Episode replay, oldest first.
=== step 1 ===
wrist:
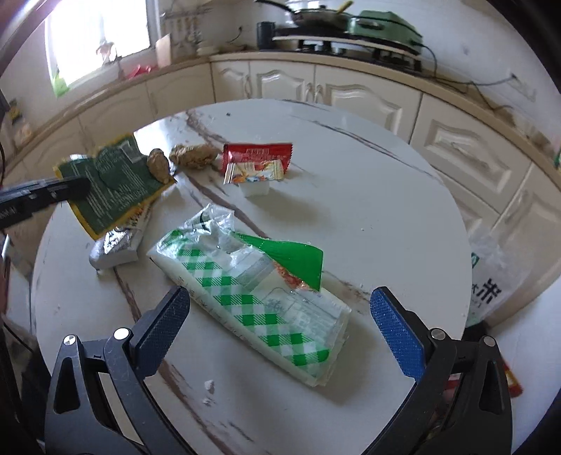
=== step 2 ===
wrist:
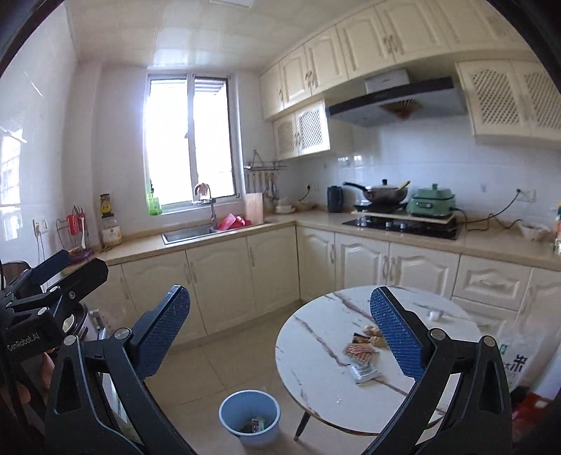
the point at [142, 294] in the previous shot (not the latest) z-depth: 5.5 in
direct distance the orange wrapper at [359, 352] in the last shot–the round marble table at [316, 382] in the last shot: 4.9 in
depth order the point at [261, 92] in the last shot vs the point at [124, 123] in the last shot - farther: the point at [261, 92] in the last shot
